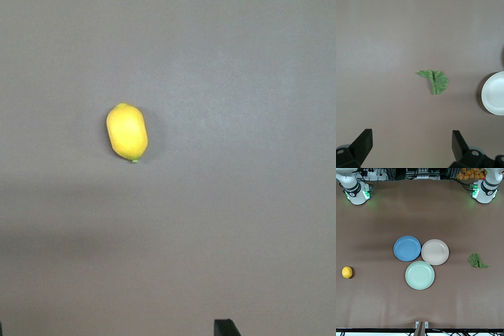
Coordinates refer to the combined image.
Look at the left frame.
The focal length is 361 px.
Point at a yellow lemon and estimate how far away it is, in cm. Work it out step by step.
Pixel: (126, 132)
Endpoints: (121, 103), (133, 162)
Size in pixels = √((133 - 121)² + (162 - 103)²) = 60 px
Actual size ≈ 9.1 cm
Distance from the camera = focal length · actual size / size in pixels = 361 · 9.1 / 60 = 54.8 cm
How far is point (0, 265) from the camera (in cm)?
63.7
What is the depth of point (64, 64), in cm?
58.0
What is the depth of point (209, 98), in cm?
58.2
